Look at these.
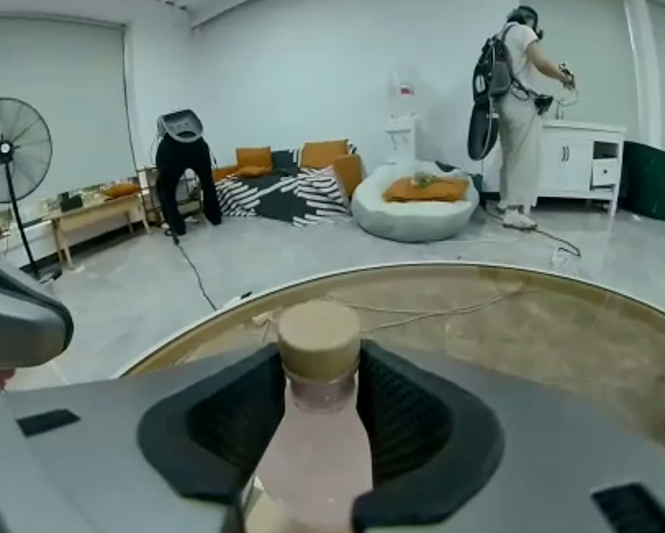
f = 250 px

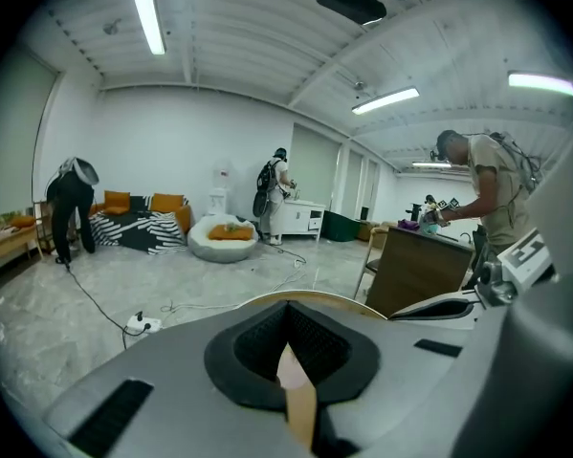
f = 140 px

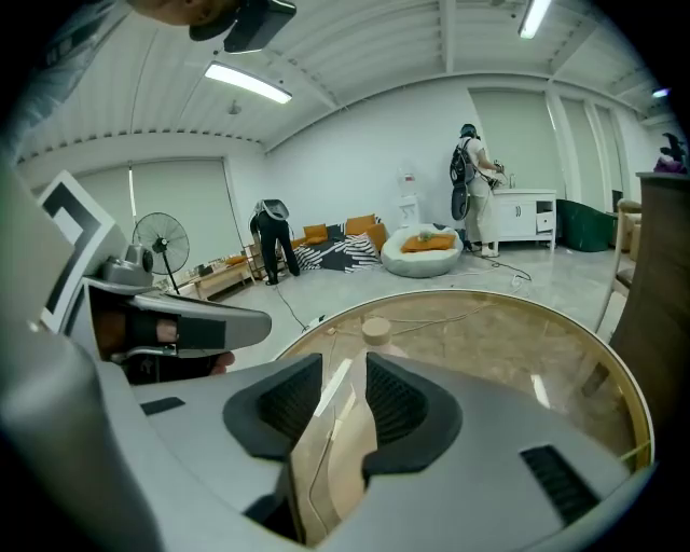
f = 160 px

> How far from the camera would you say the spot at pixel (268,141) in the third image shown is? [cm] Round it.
Approx. 274 centimeters.
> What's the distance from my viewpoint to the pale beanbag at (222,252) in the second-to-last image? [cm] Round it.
Approx. 150 centimeters.
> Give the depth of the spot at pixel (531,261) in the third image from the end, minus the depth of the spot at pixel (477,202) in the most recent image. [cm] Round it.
-38 centimeters.
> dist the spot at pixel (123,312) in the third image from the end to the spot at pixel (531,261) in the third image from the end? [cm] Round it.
Approx. 208 centimeters.
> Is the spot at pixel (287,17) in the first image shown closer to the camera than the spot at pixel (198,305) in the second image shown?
Nope.
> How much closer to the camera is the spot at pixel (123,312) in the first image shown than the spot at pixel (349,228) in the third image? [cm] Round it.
170 centimeters.
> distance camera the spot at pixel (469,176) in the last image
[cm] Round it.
Approx. 140 centimeters.
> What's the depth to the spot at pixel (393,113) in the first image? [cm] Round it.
Approx. 193 centimeters.
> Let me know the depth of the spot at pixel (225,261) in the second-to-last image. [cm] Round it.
Approx. 154 centimeters.
